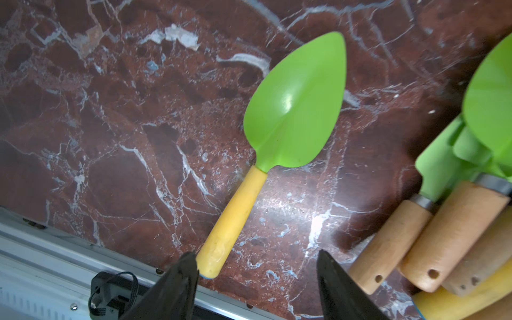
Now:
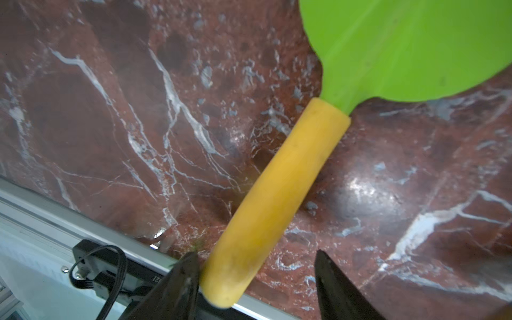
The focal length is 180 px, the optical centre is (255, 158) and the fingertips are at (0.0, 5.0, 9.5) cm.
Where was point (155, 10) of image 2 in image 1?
[181, 130]
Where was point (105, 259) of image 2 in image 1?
[119, 284]
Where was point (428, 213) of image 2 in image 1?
[317, 216]
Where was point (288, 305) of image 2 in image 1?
[258, 300]
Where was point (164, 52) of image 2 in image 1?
[184, 146]
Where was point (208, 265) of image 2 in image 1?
[200, 251]
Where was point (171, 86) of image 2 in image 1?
[186, 161]
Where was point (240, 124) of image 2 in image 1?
[221, 178]
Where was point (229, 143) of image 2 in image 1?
[216, 188]
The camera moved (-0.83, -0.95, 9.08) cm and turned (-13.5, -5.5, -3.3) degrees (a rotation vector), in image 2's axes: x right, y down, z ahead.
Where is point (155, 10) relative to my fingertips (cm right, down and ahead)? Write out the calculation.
In image 1: (181, 130)
Lens distortion: small
Corrected for the turn = (181, 130) rotated by (13.5, 5.5, 3.3) degrees = (199, 82)
Shift in y = 82 - 10 = 72 px
Pixels from centre = 82 - 158 = -76 px
Depth = (focal length · move down - pixels from centre · move ahead) / shift = (180 · (-0.95) - (-76) · 9.08) / 72 = (-171 - (-690.08)) / 72 = 519.08 / 72 = 7.2 cm
Right of the camera ≈ -4.0 cm
Down from the camera ≈ -5.6 cm
Offset = (right, down, depth) - fingertips = (-4.0, -5.6, 7.2) - (0.0, 5.0, 9.5) = (-4.0, -10.6, -2.3) cm
Between the fingers? no
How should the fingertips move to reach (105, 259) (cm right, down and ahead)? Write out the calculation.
In image 1: (119, 284)
Lens distortion: small
Corrected for the turn = (119, 284) rotated by (13.5, 5.5, 3.3) degrees = (153, 218)
Shift in x = 153 - 105 = 48 px
Pixels from centre = 153 - 255 = -102 px
Depth = (focal length · move right - pixels from centre · move ahead) / shift = (180 · (-0.83) - (-102) · 9.08) / 48 = (-149.4 - (-926.16)) / 48 = 776.76 / 48 = 16.2 cm
Right of the camera ≈ -13.5 cm
Down from the camera ≈ 8.6 cm
Offset = (right, down, depth) - fingertips = (-13.5, 8.6, 16.2) - (0.0, 5.0, 9.5) = (-13.5, 3.6, 6.7) cm
Between the fingers? no
